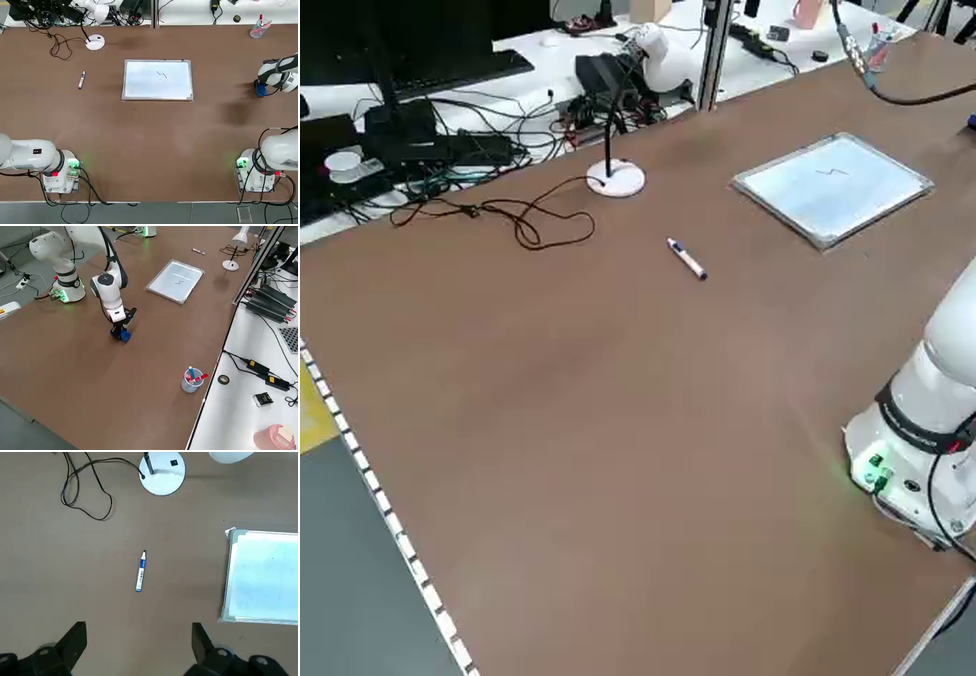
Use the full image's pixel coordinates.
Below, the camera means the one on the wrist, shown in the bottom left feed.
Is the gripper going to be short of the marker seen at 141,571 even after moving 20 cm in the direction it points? yes
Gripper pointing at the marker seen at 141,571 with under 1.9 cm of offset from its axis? no
